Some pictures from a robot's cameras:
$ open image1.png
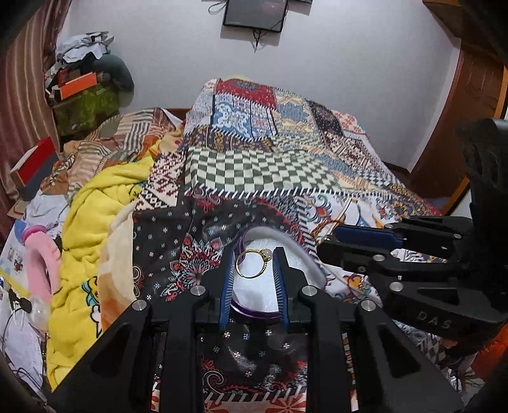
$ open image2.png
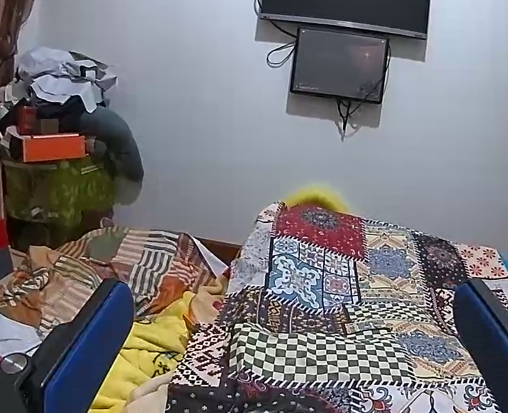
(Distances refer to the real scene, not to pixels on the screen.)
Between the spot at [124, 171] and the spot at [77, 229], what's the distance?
0.384 meters

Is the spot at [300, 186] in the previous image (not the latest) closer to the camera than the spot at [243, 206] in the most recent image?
yes

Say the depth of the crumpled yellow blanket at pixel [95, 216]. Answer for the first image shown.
0.265 meters

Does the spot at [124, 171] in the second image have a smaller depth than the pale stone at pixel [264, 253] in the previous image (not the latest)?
no

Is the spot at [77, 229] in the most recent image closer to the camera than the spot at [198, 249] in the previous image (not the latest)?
no

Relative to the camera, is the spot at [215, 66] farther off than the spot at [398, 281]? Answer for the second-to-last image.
yes

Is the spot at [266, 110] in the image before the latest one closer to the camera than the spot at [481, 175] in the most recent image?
yes

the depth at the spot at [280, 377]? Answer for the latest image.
0.490 meters

